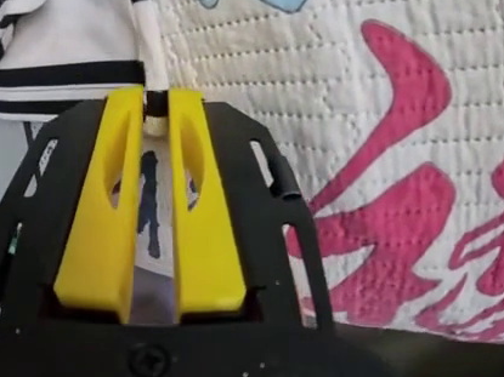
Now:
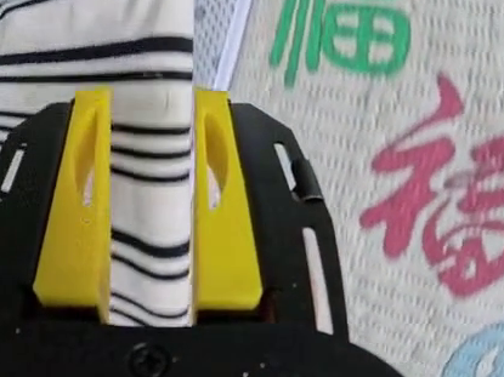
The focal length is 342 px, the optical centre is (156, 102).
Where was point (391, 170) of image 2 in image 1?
out of view
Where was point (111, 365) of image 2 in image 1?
on the gripper
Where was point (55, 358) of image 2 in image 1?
on the gripper
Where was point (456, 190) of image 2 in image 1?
out of view
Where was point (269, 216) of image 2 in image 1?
on the gripper
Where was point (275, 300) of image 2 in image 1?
on the gripper
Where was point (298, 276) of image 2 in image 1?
on the gripper
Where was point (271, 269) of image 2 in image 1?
on the gripper
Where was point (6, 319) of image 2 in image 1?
on the gripper
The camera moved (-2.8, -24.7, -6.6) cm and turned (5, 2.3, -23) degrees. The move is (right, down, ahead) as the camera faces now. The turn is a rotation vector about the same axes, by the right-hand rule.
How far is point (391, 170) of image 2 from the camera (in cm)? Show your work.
In image 1: out of view, so can't triangulate
Estimated depth ≈ 15.8 cm
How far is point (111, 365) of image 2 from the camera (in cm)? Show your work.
In image 1: it moves with the camera, so can't triangulate
Estimated depth ≈ 4.4 cm
